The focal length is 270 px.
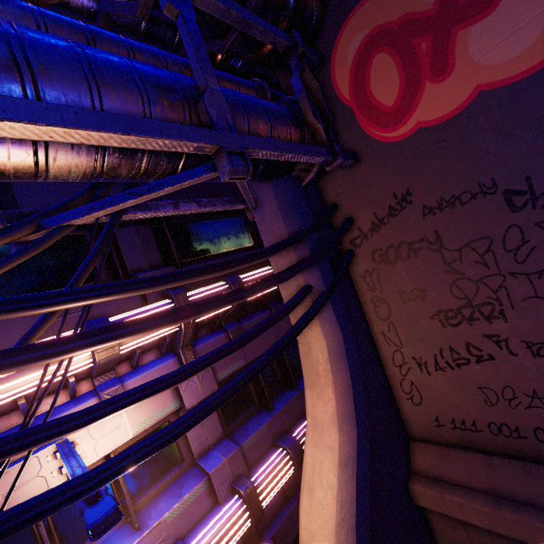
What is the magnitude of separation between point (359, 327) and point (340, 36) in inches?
233

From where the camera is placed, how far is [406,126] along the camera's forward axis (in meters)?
4.90

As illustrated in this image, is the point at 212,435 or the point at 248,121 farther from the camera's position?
the point at 212,435

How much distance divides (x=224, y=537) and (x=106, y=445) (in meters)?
3.08

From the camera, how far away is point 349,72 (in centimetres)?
533

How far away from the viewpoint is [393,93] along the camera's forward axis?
4.92 metres

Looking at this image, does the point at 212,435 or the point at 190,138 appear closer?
the point at 190,138

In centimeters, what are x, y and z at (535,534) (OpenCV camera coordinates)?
(429, 427, 443)

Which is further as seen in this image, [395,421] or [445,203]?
[395,421]

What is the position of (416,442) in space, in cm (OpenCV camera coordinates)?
(330, 388, 619)

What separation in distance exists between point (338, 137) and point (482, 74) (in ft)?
7.98

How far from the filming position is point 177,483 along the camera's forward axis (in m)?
6.07

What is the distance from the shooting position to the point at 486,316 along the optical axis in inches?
188

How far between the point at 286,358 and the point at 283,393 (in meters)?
1.25

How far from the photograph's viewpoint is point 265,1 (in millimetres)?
4508

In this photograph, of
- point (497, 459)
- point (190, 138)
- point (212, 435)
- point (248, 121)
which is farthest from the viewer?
point (212, 435)

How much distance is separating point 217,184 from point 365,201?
4.70 meters

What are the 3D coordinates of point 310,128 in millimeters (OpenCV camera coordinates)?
(708, -2620, 4977)

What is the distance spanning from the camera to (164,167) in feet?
11.3

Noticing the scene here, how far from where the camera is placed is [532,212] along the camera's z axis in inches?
161

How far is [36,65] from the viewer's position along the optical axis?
228 cm

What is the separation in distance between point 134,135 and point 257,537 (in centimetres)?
873

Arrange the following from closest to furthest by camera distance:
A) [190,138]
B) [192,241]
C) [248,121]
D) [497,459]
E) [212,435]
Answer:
[190,138], [248,121], [497,459], [212,435], [192,241]
